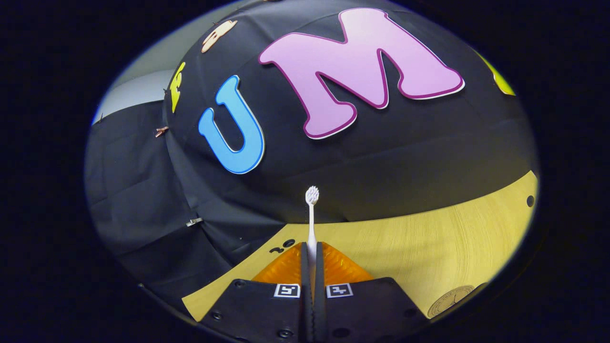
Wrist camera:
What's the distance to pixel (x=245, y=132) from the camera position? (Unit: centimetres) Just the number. 39.8
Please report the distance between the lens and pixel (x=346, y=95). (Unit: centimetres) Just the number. 24.6
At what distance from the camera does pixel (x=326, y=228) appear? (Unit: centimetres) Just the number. 50.6
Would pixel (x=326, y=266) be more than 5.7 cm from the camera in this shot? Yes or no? yes
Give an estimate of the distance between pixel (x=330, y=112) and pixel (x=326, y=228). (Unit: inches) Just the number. 16.5
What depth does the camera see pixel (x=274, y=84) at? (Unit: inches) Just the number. 11.3
